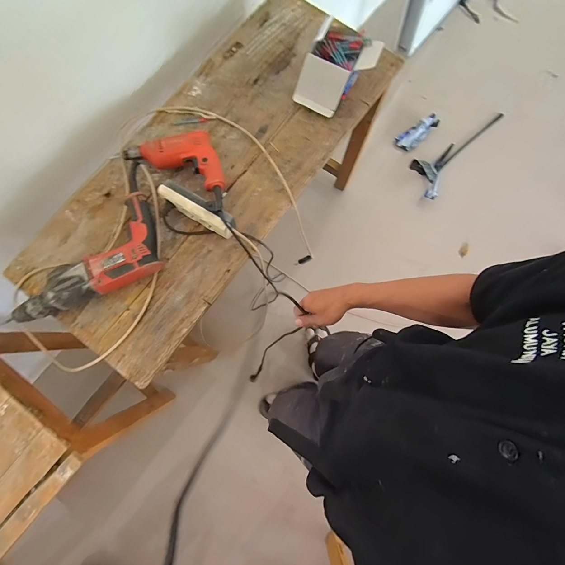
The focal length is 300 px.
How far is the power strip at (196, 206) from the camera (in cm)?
69.5
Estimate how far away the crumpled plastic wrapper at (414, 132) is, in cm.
157.1
